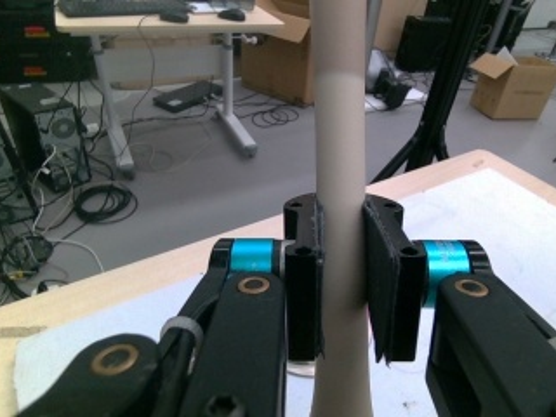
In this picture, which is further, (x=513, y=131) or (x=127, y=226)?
(x=513, y=131)

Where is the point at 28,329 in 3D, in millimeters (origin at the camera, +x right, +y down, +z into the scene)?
(-259, 126, 410)

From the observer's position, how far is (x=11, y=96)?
1.516 metres

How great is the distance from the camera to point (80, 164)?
5.332 feet

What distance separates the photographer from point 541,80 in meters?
2.406

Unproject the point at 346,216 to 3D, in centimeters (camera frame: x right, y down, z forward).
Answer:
(1.8, 0.2, 9.9)

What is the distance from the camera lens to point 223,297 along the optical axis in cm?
6.7

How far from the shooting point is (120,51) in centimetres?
176.7

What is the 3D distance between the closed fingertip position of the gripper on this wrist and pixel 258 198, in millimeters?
1560

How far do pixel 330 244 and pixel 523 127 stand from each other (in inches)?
117.02

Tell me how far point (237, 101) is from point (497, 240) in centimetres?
212.7

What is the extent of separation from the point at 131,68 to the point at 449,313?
2.020 meters

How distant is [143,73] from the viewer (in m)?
1.862

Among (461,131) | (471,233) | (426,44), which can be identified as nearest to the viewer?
(471,233)

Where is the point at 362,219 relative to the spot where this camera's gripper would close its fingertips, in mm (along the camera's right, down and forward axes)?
(5, -4, -12)

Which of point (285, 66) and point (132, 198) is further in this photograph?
point (285, 66)

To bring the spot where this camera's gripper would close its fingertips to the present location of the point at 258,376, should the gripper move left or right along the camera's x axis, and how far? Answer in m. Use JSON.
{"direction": "left", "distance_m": 0.020}

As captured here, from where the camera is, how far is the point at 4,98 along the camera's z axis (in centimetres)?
152.8

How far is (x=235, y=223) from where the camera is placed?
1530 mm

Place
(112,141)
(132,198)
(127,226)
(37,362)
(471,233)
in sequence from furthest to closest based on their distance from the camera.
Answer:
(112,141) → (132,198) → (127,226) → (471,233) → (37,362)

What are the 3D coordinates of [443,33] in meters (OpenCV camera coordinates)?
(1.407, -1.479, 3.083)

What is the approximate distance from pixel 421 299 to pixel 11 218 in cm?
164.2

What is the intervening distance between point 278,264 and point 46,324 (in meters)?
0.428

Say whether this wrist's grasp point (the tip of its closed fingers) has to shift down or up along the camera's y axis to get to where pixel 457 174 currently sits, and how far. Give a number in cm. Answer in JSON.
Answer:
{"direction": "up", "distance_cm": 7.4}

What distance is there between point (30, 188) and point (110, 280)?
1241mm

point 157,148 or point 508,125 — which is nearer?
point 157,148

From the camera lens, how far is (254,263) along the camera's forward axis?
8.3cm
